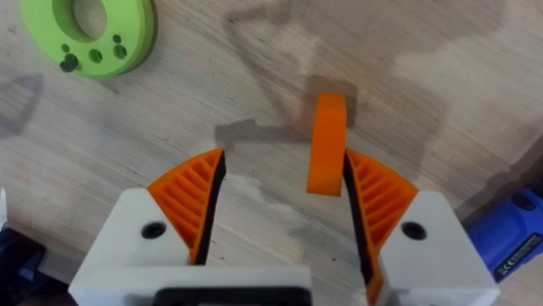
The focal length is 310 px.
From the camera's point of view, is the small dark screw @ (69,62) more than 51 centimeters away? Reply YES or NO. NO
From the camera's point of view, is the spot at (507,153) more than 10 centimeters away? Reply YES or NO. YES
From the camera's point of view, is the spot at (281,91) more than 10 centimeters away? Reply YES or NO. YES
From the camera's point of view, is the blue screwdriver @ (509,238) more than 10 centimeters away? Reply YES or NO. YES
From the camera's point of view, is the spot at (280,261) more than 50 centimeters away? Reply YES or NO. NO
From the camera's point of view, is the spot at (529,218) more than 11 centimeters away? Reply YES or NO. YES
